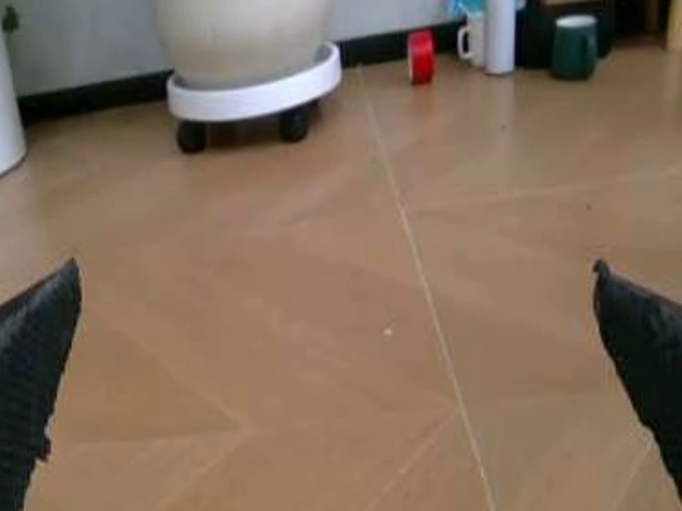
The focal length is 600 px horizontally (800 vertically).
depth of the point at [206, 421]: 59.9 centimeters.
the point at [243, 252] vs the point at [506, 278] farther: The point at [243, 252].
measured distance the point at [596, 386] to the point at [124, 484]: 45.7 centimeters.
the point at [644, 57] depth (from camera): 142.9 centimeters.
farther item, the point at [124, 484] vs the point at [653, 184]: The point at [653, 184].
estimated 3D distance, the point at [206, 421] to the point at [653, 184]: 70.7 centimeters.
